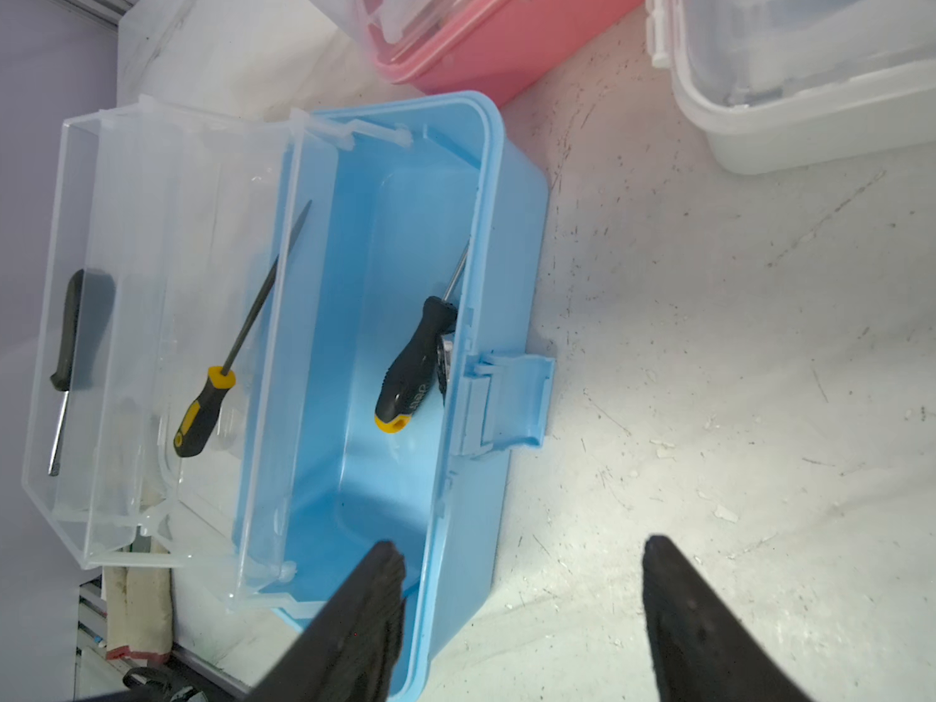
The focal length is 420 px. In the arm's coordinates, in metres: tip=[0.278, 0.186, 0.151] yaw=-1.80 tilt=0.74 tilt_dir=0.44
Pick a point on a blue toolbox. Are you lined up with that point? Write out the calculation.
Blue toolbox: pixel (392, 226)
Spot straight below the gripper: (654, 455)
Offset right in the image ~ -0.181 m
Offset up in the image ~ 0.135 m
Image right, in the arm's axes = (cos(yaw), sin(yaw)) = (cos(-1.80), sin(-1.80)) = (-0.227, -0.974)
Image up, in the arm's axes = (-sin(yaw), cos(yaw)) = (0.974, -0.227)
Move = offset right * image right + offset up * image up = -0.181 * (-0.227, -0.974) + 0.135 * (0.974, -0.227) = (0.173, 0.146) m
Target = tip + move = (0.278, 0.186) + (0.173, 0.146) = (0.451, 0.332) m
Length of the move = sqrt(0.173**2 + 0.146**2) = 0.226 m
Lined up (within 0.02 m)? 0.226 >= 0.02, so no
